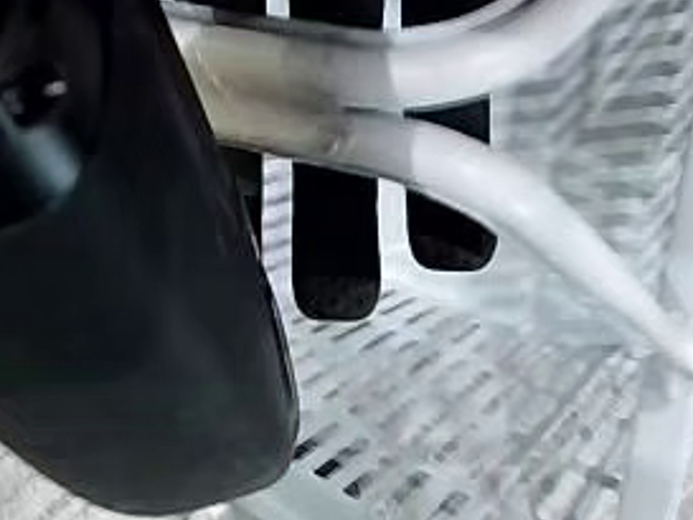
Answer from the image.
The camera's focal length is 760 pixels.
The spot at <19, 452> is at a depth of 3 inches.
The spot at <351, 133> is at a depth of 4 inches.
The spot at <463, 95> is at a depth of 4 inches.
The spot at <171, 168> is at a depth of 2 inches.
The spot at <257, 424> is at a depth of 3 inches.
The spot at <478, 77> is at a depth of 4 inches.
